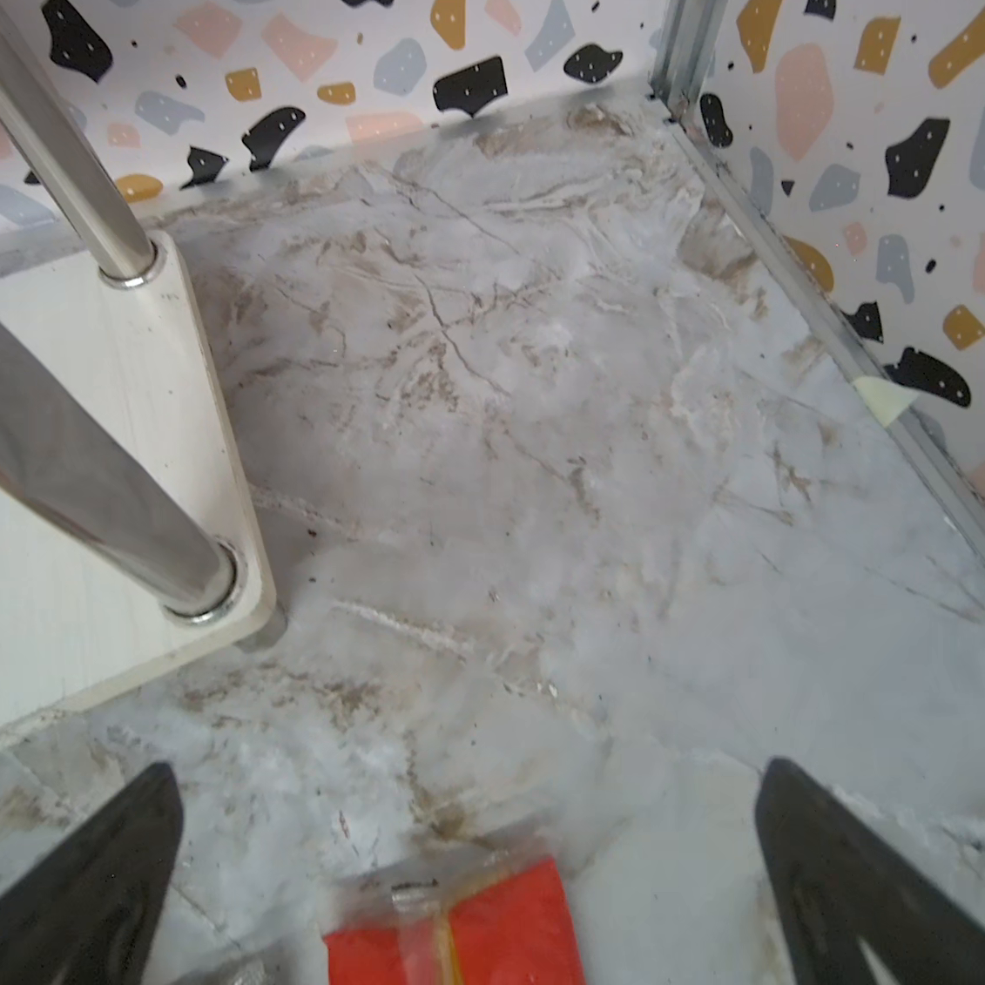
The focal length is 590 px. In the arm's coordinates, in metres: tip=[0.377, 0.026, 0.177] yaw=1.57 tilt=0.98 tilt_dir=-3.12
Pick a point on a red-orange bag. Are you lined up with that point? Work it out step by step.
Red-orange bag: pixel (462, 935)
Spot straight below the gripper: (486, 805)
Error right in the picture: about -0.008 m
Error up in the picture: about -0.037 m
Picture right, in the arm's axes = (cos(yaw), sin(yaw)) = (cos(1.57), sin(1.57)) = (0.001, 1.000)
Picture up, in the arm's axes = (-sin(yaw), cos(yaw)) = (-1.000, 0.001)
Move = error right * picture right + error up * picture up = -0.008 * (0.001, 1.000) + (-0.037) * (-1.000, 0.001) = (0.037, -0.008) m
Goal = tip + move = (0.377, 0.026) + (0.037, -0.008) = (0.414, 0.018) m
Distance to move = sqrt(0.037^2 + (-0.008)^2) = 0.038 m
Lined up (within 0.02 m)? 0.038 >= 0.02, so no
